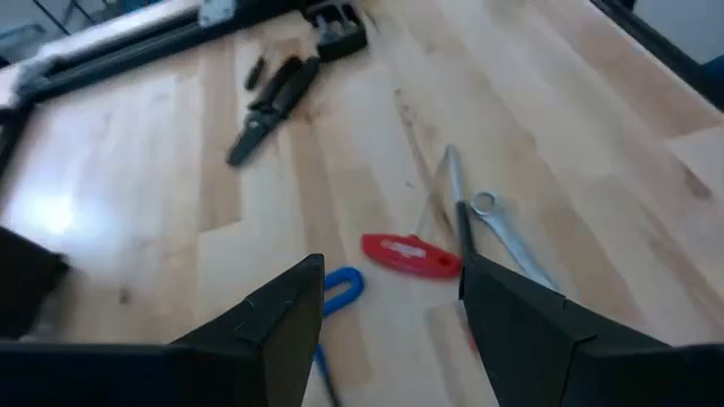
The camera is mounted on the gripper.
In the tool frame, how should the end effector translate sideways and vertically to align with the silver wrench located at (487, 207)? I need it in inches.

right: 3.3 inches, down: 1.7 inches

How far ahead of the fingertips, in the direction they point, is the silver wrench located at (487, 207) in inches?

roughly 6.7 inches

